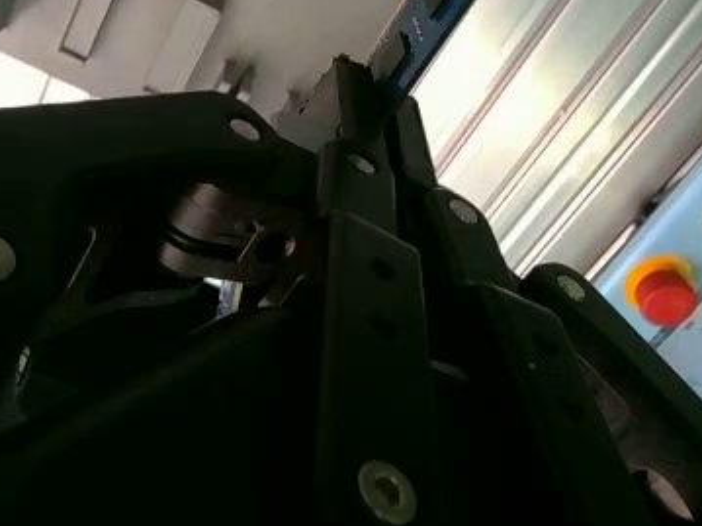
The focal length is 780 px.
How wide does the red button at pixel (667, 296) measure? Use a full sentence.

The red button at pixel (667, 296) is roughly 2.9 centimeters across.

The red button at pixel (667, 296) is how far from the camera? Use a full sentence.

Relative to the camera, the red button at pixel (667, 296) sits at a depth of 39.6 centimeters.

